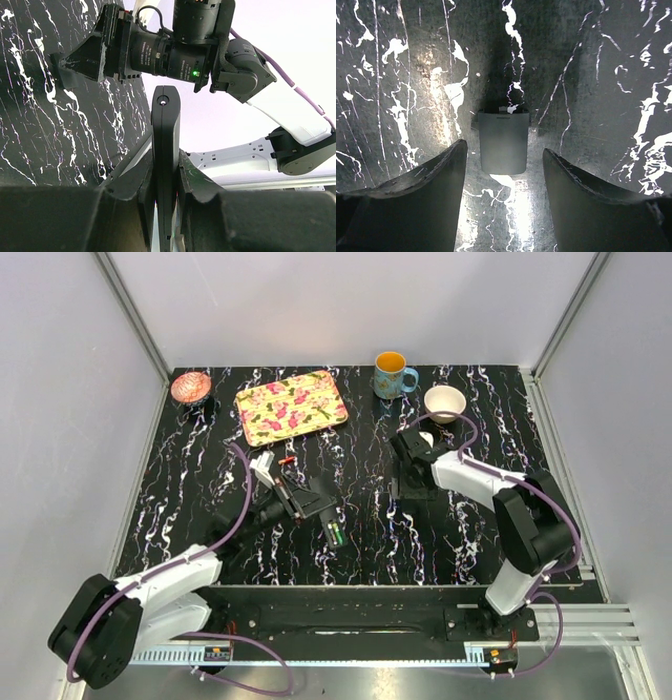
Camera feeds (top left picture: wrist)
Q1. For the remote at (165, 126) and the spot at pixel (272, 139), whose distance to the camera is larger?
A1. The spot at pixel (272, 139).

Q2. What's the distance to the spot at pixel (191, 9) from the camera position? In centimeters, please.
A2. 22.5 cm.

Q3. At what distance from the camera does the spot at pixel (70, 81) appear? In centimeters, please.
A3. 34.9 cm.

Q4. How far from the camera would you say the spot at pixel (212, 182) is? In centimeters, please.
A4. 8.8 cm.

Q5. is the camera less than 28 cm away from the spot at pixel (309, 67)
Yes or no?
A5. No.

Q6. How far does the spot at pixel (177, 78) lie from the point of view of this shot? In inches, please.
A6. 11.6 in.

